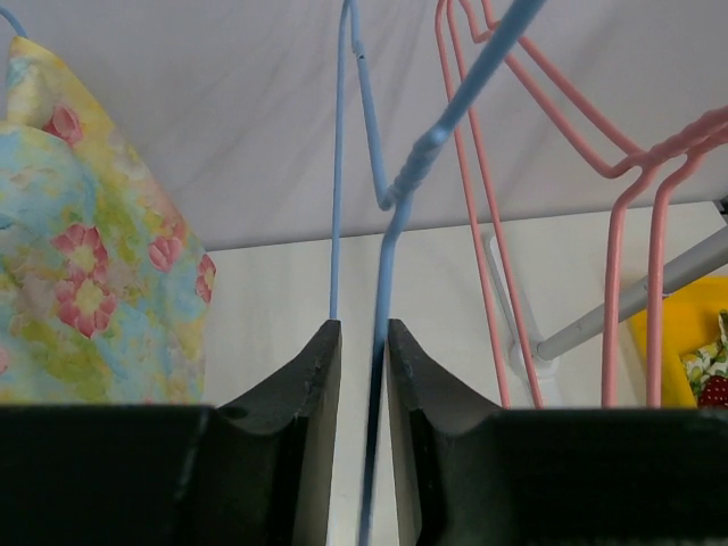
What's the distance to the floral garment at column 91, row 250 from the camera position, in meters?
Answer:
The floral garment at column 91, row 250 sits about 0.262 meters away.
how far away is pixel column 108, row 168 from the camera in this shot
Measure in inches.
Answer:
That's 11.4 inches.
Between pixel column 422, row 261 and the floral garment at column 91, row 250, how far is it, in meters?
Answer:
About 0.450 meters.
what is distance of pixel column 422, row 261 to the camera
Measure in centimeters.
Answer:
I'd estimate 64.1 centimeters.
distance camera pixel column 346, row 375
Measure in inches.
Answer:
21.8 inches from the camera.
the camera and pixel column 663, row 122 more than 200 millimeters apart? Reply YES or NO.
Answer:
YES
